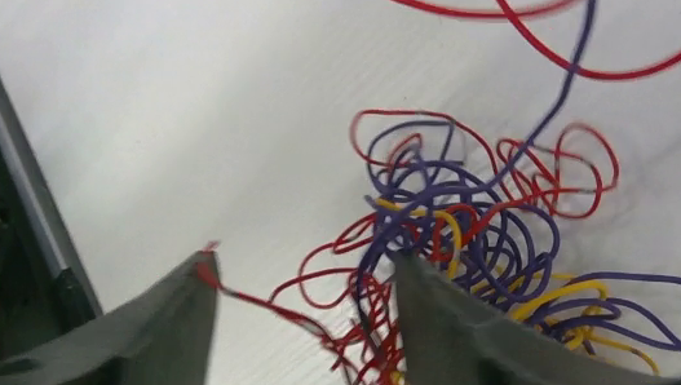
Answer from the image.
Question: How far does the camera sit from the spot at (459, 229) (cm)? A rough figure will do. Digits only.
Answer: 19

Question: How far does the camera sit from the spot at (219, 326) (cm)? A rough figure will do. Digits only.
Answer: 25

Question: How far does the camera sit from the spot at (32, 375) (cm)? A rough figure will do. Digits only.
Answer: 7

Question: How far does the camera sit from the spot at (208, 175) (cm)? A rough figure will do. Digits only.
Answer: 26

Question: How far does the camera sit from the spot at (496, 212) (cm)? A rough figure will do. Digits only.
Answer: 19

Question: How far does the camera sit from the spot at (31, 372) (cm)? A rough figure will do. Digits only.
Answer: 7

